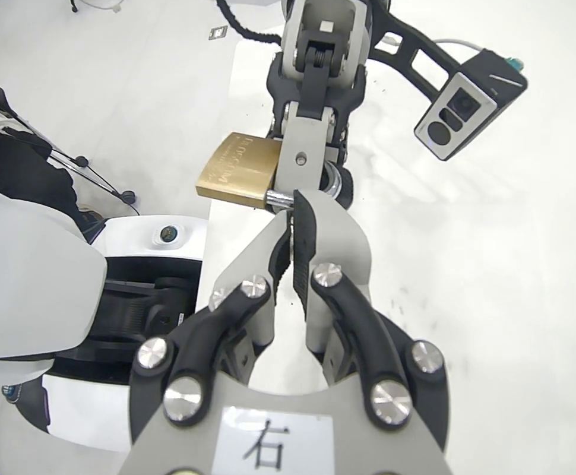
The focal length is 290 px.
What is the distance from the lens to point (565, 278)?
0.844 ft

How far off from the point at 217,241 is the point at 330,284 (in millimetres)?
313

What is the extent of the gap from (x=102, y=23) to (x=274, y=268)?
10.946 feet

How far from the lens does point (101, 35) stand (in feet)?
6.991

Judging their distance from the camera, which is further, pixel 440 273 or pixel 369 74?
pixel 369 74

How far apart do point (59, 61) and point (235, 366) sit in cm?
319.1

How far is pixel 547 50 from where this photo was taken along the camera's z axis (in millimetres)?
338

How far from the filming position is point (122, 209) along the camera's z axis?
1.399m

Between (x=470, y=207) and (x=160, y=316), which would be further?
(x=160, y=316)

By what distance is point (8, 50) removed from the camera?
2364 mm

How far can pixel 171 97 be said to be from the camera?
1642 mm

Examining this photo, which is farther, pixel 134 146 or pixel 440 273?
pixel 134 146

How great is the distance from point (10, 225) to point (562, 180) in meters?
0.619

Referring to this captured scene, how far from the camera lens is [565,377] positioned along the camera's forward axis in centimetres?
23.3

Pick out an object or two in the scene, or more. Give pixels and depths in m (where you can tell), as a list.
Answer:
- key (292, 228)
- padlock (236, 173): 0.138 m

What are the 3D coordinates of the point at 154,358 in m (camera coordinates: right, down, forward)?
(-0.034, 0.031, 0.073)

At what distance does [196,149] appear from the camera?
4.743 ft

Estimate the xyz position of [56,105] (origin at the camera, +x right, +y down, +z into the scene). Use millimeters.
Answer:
(-1730, -974, 1867)
